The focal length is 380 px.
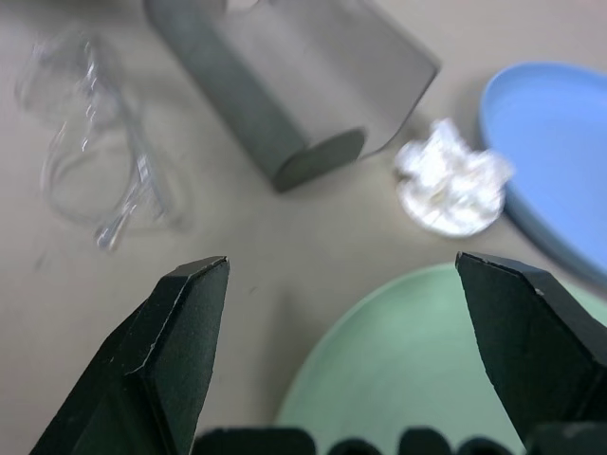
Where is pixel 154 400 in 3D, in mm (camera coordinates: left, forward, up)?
(24, 61, -28)

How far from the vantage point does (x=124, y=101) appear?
0.200 meters

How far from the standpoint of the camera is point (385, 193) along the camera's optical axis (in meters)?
0.204

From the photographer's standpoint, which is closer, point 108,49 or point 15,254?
point 15,254

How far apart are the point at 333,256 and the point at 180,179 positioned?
8.3cm

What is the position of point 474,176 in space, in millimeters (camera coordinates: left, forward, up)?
(-94, 199, 27)

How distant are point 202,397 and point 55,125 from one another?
0.166 meters

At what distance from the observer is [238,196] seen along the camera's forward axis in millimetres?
184

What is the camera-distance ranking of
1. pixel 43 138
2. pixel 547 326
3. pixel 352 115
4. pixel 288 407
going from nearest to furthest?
1. pixel 547 326
2. pixel 288 407
3. pixel 43 138
4. pixel 352 115

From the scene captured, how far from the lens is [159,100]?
0.206 meters

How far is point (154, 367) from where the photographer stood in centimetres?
6.0

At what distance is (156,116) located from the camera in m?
0.199

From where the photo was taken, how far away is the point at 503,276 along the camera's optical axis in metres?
0.080

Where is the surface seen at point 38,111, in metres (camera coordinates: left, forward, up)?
(0.130, 0.185, 0.058)

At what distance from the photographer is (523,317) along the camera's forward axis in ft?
0.240

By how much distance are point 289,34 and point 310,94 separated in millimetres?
56

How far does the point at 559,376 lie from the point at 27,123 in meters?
0.225

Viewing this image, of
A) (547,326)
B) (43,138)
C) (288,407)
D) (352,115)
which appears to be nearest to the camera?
(547,326)

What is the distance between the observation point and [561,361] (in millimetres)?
63

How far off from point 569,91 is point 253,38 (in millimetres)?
234

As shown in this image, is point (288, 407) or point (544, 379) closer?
point (544, 379)

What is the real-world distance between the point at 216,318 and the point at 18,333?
95 millimetres

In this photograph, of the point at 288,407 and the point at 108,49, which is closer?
the point at 288,407
